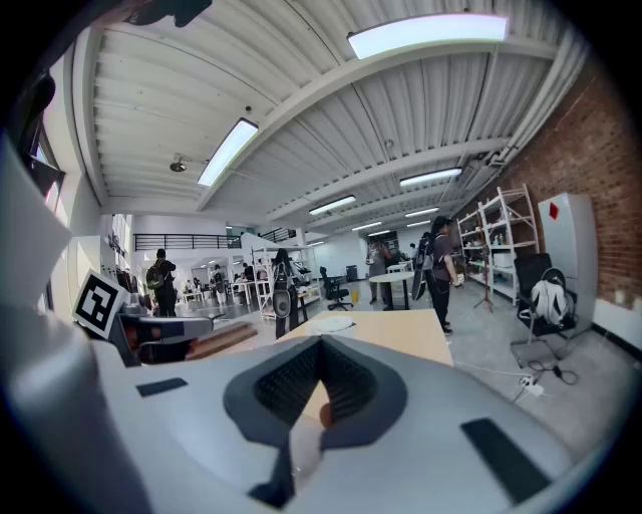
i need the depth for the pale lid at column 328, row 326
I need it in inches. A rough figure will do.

20in

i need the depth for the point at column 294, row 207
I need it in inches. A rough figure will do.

140in

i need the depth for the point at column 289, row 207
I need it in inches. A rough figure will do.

143in

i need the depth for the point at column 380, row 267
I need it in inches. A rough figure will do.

133in

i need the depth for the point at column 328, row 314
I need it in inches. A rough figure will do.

54in

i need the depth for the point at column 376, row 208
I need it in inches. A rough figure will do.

172in

